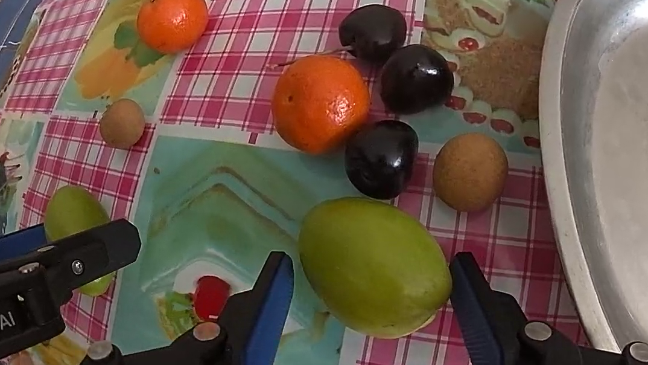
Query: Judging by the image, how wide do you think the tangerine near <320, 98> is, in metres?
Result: around 0.04 m
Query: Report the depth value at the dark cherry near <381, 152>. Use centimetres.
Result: around 12 cm
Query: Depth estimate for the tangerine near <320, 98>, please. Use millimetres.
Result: around 121 mm
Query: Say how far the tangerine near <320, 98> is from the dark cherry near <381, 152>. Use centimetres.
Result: around 3 cm
